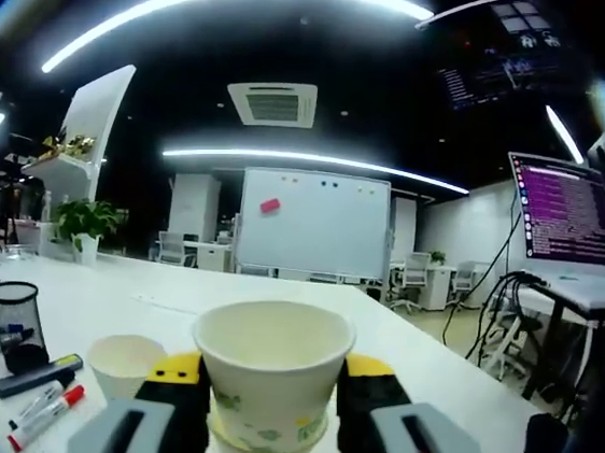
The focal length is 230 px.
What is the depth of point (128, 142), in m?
3.43
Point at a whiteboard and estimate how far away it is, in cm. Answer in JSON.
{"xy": [328, 228], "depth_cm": 127.8}
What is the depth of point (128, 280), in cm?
66.3
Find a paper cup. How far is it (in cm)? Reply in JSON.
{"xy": [273, 353], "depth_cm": 12.0}
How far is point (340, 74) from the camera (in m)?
1.80
